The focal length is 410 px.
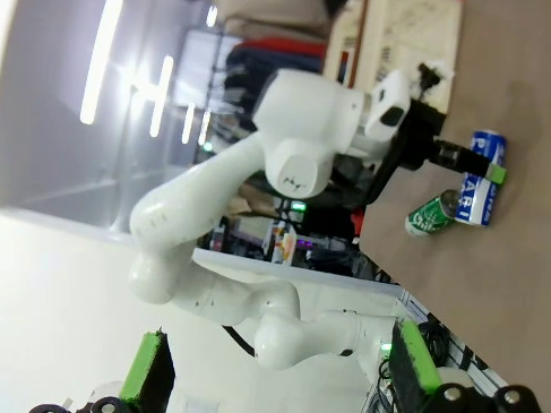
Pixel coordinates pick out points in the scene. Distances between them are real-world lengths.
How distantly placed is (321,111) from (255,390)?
1.50m

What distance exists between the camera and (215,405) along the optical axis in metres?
1.66

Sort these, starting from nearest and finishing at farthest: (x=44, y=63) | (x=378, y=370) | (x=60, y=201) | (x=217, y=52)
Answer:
(x=378, y=370) < (x=44, y=63) < (x=60, y=201) < (x=217, y=52)

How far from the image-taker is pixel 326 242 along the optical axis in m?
2.97

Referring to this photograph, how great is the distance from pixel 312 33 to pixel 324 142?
1744 mm

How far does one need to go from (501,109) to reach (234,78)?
1388 mm

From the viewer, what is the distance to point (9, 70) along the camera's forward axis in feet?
5.29

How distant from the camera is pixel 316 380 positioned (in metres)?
1.68

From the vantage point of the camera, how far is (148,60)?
331.3 centimetres

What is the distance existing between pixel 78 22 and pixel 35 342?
183.2 centimetres

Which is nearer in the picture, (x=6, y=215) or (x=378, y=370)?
(x=378, y=370)

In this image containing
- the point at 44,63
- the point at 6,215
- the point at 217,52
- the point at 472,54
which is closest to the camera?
the point at 472,54

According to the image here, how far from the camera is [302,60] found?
1.74 m

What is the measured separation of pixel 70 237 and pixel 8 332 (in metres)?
0.61

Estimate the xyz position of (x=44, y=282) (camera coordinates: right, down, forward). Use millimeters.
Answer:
(-1006, 331, 1586)

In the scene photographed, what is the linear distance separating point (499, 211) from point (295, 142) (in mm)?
299

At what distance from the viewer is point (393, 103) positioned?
437mm

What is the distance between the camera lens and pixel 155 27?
10.725 ft

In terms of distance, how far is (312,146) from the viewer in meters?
0.49

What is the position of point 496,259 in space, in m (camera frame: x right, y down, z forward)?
(0.301, 0.072, 0.504)

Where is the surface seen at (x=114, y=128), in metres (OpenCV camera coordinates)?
(-1.228, -0.598, 2.953)

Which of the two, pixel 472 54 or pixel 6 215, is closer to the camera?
pixel 472 54

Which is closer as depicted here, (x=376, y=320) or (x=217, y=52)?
(x=376, y=320)
